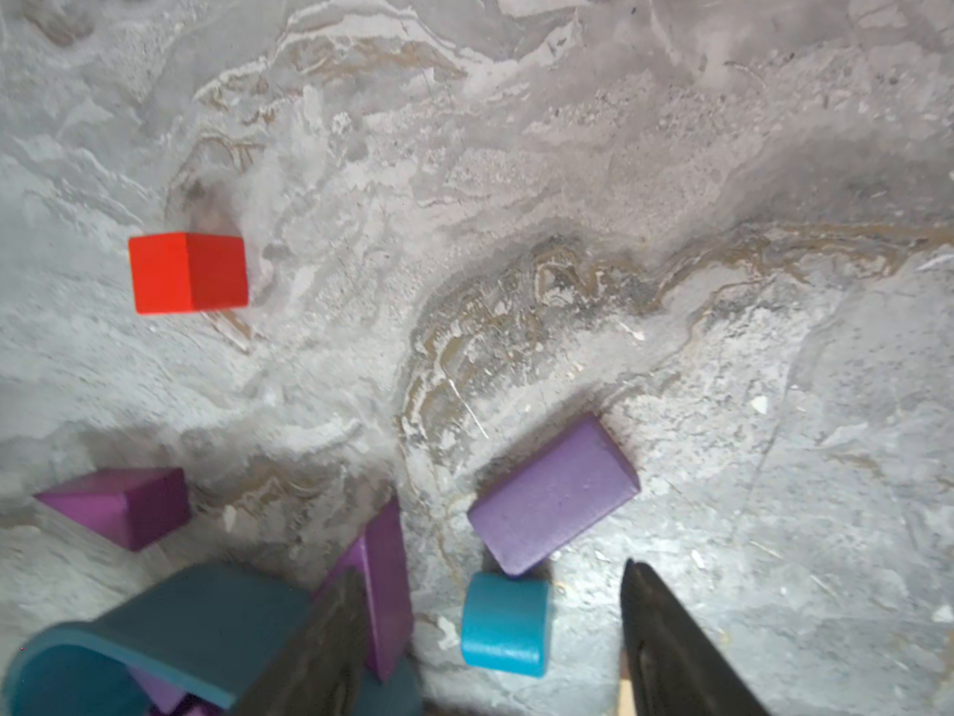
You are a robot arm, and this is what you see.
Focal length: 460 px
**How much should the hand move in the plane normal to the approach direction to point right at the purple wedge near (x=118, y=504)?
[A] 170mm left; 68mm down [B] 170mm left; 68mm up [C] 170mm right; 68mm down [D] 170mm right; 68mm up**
[A]

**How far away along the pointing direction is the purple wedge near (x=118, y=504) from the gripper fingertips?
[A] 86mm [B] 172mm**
[A]

